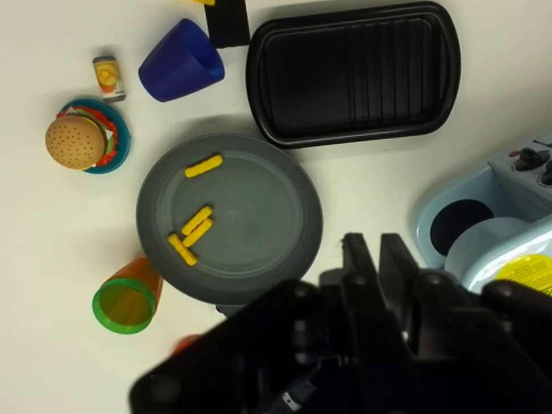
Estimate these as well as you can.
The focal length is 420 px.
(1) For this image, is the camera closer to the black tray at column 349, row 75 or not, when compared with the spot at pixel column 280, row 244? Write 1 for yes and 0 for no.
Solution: 1
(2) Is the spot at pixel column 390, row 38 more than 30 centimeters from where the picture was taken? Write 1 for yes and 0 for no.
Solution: 1
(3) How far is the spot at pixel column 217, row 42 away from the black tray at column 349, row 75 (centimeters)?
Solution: 16.8 centimeters.
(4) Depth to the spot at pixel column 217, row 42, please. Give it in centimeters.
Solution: 52.6 centimeters.
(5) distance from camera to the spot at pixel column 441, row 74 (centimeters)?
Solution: 51.0 centimeters.
